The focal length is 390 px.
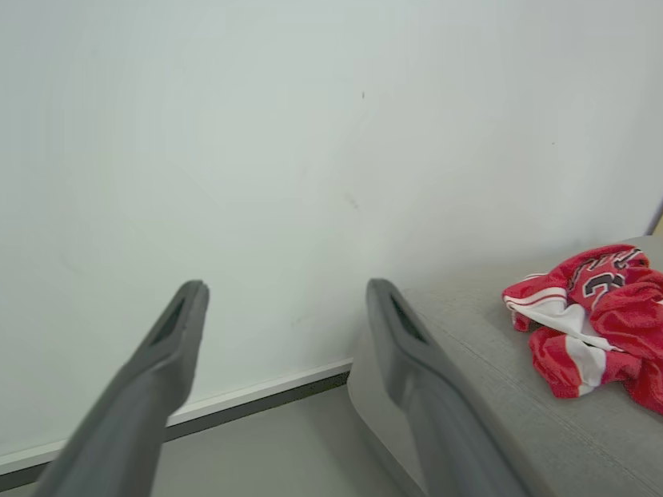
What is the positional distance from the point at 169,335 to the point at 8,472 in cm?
66.8

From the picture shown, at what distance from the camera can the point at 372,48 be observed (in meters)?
0.572

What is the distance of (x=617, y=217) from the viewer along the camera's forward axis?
4.372 ft

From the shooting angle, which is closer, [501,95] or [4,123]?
[4,123]

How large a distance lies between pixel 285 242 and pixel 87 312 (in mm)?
305

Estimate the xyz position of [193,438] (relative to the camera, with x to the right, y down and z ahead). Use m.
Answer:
(-0.247, 0.342, 0.660)

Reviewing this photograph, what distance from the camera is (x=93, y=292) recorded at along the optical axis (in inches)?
18.63

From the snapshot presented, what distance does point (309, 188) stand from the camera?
61.0cm

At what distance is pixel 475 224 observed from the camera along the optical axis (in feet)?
2.955

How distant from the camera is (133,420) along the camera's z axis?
0.062 m

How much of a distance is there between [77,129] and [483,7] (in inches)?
24.86

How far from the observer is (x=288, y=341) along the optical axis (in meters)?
0.727

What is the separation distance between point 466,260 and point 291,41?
0.639 metres

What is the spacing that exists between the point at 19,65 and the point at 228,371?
53.5 centimetres

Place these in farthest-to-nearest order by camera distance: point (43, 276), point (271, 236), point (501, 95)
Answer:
point (501, 95) > point (271, 236) > point (43, 276)

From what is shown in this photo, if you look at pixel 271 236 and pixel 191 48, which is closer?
pixel 191 48

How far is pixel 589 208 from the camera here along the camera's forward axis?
1.185 metres

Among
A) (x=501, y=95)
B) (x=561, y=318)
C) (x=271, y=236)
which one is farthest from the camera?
(x=501, y=95)

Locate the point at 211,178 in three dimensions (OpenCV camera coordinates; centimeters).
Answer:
(-16.0, -9.4, 50.8)

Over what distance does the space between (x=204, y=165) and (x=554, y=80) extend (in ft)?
2.389

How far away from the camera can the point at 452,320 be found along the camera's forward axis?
578mm

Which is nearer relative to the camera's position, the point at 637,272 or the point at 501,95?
the point at 637,272

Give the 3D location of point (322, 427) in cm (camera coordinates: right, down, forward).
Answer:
(-1.7, 34.7, 74.3)
